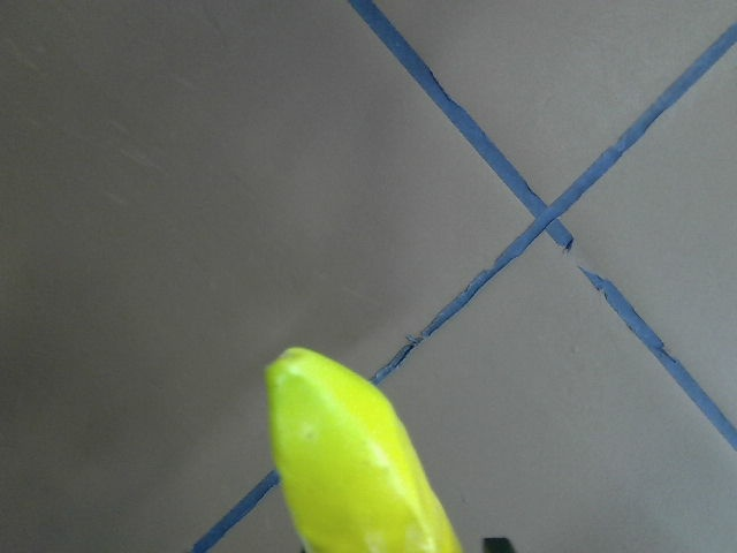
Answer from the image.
Input: depth of point column 213, row 138
(Unit: inches)
Output: Approximately 11.5 inches.
Input: depth of point column 59, row 378
(Unit: inches)
Output: Approximately 12.3 inches.
Input: depth of point column 647, row 366
(Unit: inches)
Output: Approximately 14.2 inches.
Input: depth of point column 671, row 323
(Unit: inches)
Output: Approximately 14.0 inches.
